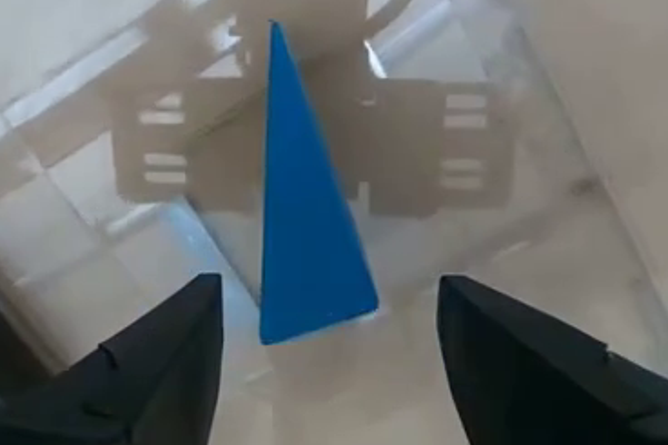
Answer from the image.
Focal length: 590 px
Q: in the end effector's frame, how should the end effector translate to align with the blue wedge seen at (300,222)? left by 0.6 centimeters and up by 1.4 centimeters
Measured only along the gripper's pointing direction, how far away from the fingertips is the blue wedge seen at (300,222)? 1.0 centimeters
